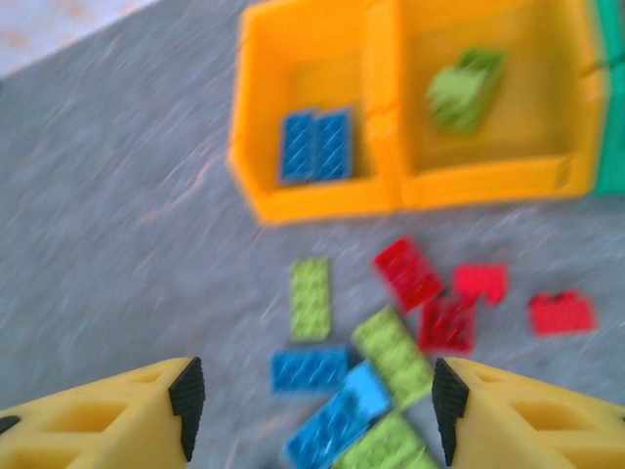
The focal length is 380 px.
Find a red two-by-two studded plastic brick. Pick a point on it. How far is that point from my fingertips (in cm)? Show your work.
Where the fingertips would meet: pixel (318, 374), depth ≈ 9.3 cm
Red two-by-two studded plastic brick: pixel (402, 264), depth ≈ 28.3 cm
Forward = object depth - fingertip depth = 28.3 - 9.3 = 19.0 cm
Right of the fingertips ≈ 6.4 cm
Down from the fingertips ≈ -1.1 cm
Straight-line distance = √(forward² + right² + down²) = √(19.0² + 6.4² + (-1.1)²) = 20.1 cm
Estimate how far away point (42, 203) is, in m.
0.53
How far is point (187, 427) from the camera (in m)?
0.08
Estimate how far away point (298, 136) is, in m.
0.34
